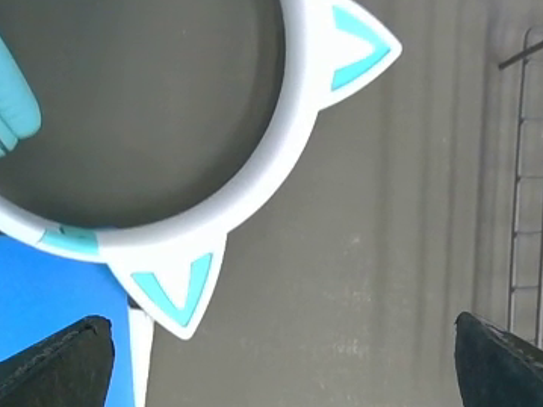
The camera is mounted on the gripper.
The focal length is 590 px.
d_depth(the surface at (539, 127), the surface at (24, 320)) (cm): 7.7
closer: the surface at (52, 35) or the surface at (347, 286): surface at (52, 35)
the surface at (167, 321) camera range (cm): 26.3
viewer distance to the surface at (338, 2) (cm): 27.0
